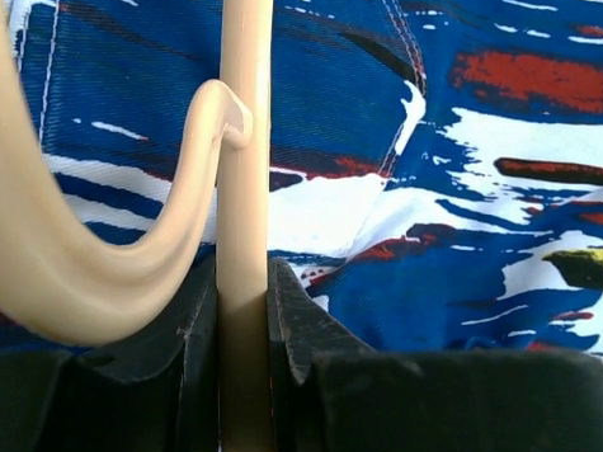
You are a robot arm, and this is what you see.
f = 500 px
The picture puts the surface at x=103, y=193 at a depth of 5.8 inches.
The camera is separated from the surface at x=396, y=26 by 8.6 inches.
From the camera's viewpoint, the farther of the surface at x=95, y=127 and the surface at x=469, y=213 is the surface at x=469, y=213.
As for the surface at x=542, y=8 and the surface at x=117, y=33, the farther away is the surface at x=542, y=8.
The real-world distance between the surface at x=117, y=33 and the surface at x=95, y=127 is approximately 1.2 inches.
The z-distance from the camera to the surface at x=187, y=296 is 4.2 inches.
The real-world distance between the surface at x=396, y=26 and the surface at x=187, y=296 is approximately 6.6 inches.
